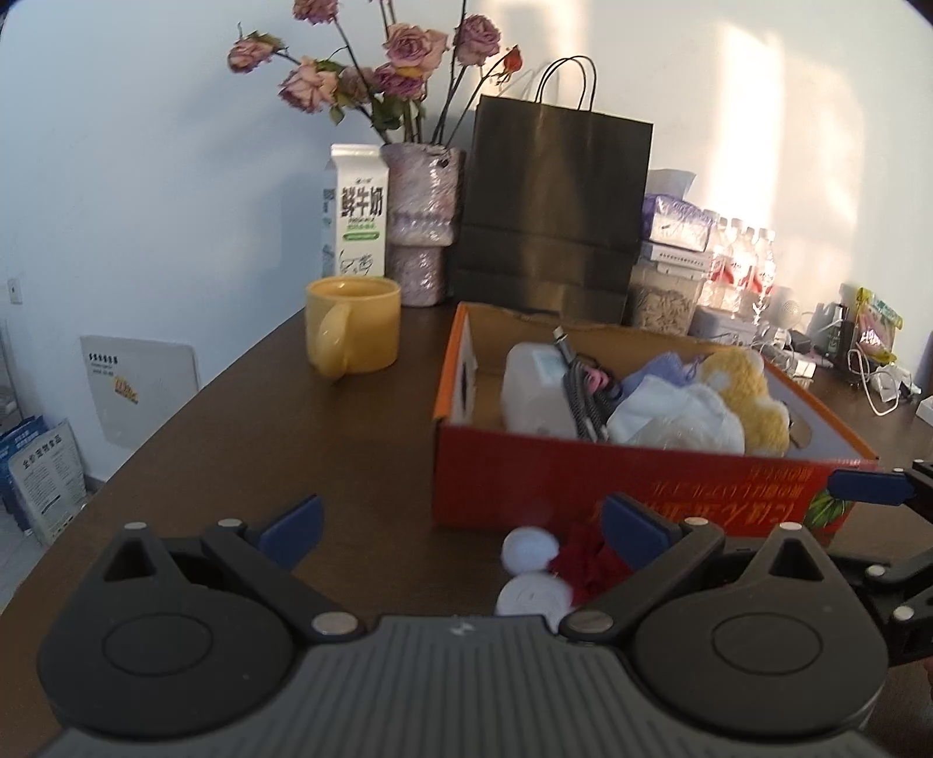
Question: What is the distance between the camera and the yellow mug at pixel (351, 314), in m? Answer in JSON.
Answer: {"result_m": 0.382}

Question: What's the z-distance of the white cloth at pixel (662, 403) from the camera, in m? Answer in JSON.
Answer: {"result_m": 0.292}

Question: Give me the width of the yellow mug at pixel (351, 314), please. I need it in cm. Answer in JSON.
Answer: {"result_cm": 9.2}

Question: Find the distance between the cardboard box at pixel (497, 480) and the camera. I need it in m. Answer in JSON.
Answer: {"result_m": 0.220}

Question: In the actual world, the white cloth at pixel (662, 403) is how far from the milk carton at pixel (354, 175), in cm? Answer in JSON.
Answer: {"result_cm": 45.8}

